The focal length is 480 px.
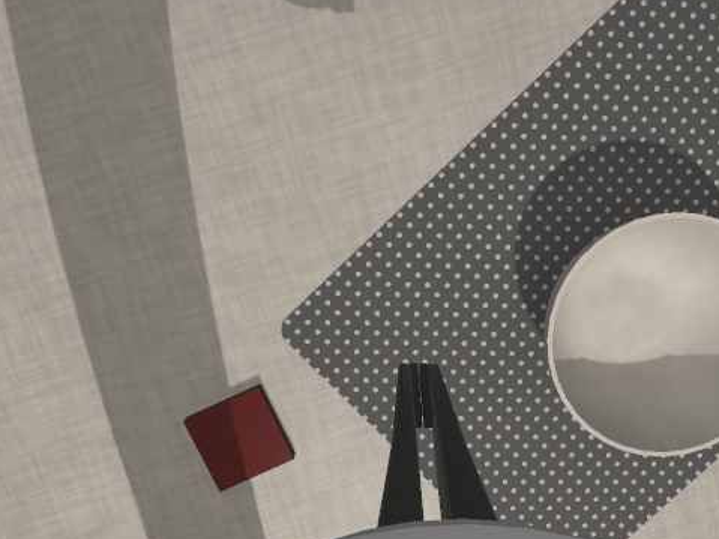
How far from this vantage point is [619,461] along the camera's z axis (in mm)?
352

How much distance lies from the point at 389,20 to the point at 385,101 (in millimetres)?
52

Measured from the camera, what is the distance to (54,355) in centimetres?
34.1

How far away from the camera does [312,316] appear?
336 mm

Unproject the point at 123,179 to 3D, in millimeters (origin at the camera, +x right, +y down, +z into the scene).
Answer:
(-155, -60, 323)

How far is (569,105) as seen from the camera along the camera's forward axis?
315 millimetres

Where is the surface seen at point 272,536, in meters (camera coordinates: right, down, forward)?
(-0.062, 0.192, 0.361)

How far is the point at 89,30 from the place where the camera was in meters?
0.31

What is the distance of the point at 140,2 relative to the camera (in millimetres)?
306

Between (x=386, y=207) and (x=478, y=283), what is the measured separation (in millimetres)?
82

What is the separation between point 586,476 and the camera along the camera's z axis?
0.35 metres

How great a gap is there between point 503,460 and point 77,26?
0.41 m

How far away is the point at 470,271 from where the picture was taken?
0.33 m

